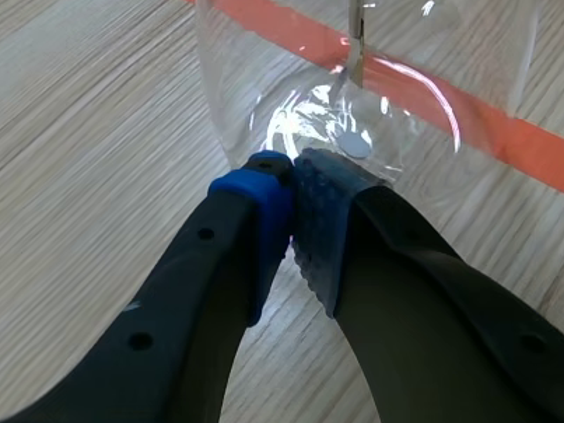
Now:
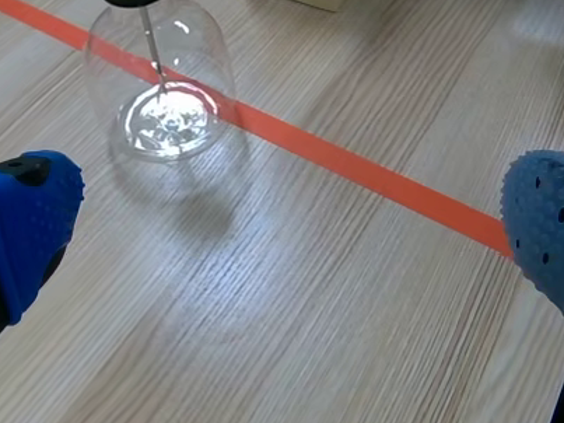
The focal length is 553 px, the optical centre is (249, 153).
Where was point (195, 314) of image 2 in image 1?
out of view
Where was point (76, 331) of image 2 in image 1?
out of view
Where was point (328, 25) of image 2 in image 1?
out of view
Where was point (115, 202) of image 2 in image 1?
hidden
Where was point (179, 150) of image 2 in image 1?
hidden
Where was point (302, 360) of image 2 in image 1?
out of view
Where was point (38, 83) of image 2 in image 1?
[107, 49]
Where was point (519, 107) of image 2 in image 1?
out of view
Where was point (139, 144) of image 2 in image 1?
hidden
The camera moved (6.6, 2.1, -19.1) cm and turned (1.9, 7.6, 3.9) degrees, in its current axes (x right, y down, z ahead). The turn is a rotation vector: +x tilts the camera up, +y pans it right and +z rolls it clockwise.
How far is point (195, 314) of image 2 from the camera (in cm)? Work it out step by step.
Same point in image 1: out of view, so can't triangulate
Estimated depth ≈ 30.8 cm
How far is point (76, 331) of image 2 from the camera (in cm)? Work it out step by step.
Same point in image 1: out of view, so can't triangulate
Estimated depth ≈ 30.8 cm
